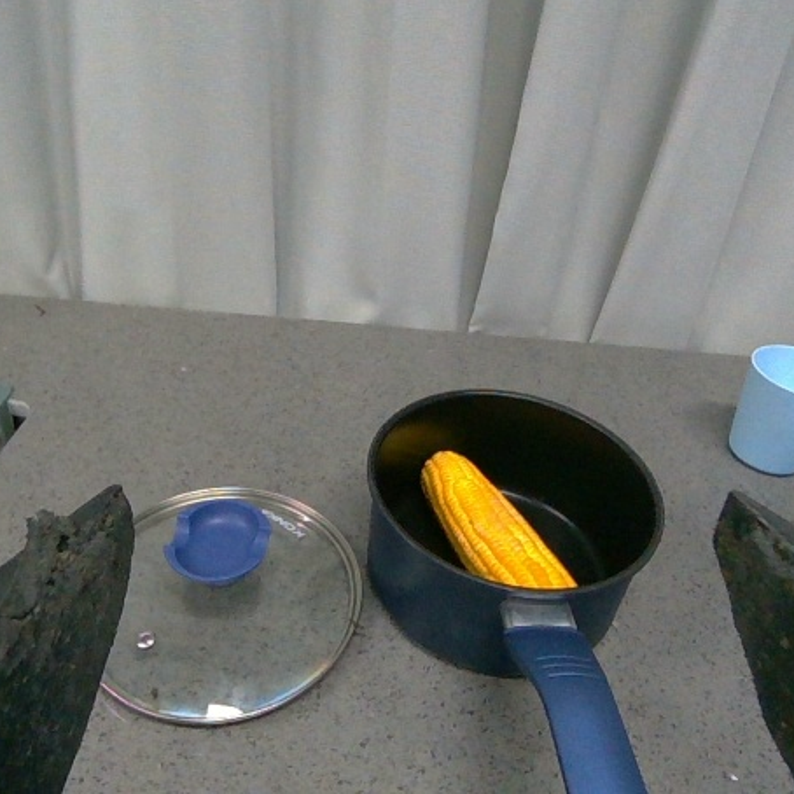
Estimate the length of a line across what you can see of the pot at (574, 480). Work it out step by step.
Actual size ≈ 14.3 cm
Edges: (370, 581), (622, 598)
Apparent size = sqrt((622 - 370)^2 + (598 - 581)^2) = 253 px
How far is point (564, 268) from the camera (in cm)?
67.8
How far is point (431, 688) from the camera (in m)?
0.383
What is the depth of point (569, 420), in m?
0.462
